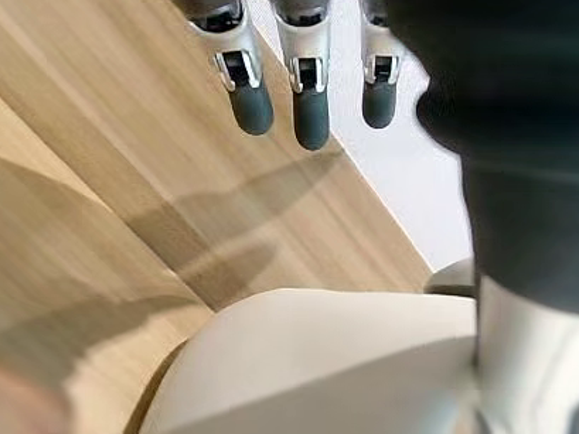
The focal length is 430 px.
> Depth of pixel [9, 209] from the viewer?
8.6 cm
> How far would I have to move to get from pixel [187, 308] to pixel [82, 192] in a straight line?
3.8 cm
> Identify whichever of pixel [119, 84] and pixel [415, 399] lies farther from the camera.
pixel [119, 84]
